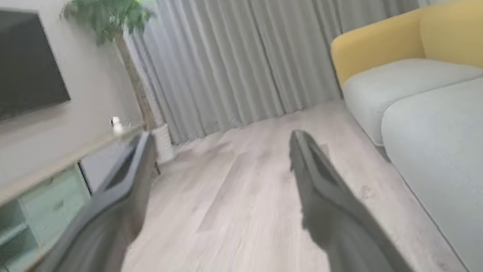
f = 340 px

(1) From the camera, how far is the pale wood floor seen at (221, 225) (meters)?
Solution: 1.73 m or so.
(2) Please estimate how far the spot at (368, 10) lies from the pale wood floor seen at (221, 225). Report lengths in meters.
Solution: It's about 2.83 m.
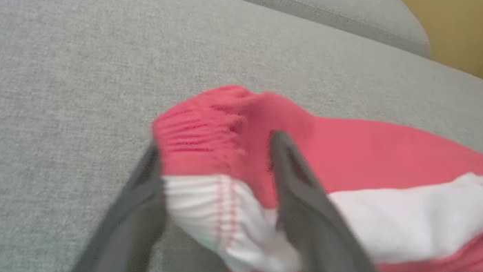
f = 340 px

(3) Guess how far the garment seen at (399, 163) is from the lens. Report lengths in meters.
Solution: Roughly 0.17 m from the viewpoint.
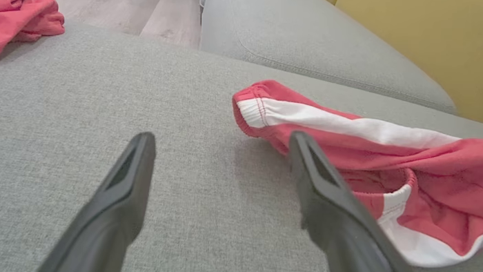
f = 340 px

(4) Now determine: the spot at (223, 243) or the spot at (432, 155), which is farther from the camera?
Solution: The spot at (432, 155) is deeper.
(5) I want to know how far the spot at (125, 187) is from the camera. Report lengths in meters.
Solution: 0.08 m.
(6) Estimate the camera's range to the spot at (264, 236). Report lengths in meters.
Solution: The camera is 0.22 m from the spot at (264, 236).
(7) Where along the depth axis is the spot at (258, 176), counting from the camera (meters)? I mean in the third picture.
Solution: 0.26 m.
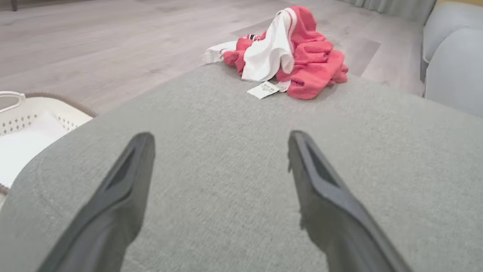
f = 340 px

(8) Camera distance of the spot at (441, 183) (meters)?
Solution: I'd estimate 0.32 m.
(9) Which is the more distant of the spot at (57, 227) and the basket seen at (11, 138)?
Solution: Probably the basket seen at (11, 138).
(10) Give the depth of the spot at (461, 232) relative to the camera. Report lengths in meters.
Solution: That's 0.27 m.
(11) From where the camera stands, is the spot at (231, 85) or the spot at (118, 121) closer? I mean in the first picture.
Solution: The spot at (118, 121) is closer to the camera.
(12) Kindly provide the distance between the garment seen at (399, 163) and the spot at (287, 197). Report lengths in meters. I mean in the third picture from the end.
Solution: It's about 0.10 m.
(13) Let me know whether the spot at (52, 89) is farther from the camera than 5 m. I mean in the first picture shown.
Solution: no
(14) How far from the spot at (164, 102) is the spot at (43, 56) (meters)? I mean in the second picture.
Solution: Roughly 0.07 m.
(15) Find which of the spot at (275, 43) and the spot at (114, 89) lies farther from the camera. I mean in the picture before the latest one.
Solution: the spot at (275, 43)
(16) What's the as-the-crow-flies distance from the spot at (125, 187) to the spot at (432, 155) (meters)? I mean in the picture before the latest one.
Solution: It's about 0.24 m.
